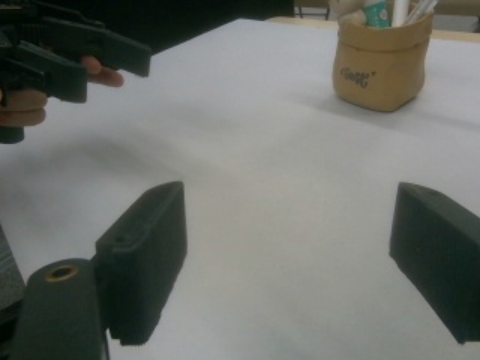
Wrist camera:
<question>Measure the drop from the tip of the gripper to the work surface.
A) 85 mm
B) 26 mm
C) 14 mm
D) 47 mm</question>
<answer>A)</answer>
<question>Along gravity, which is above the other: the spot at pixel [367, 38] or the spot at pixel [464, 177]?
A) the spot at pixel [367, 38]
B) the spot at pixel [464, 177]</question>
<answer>A)</answer>
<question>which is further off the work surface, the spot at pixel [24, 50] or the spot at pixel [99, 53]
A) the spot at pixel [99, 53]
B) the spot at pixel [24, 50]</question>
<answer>B)</answer>
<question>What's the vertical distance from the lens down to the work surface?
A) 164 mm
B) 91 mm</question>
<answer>A)</answer>
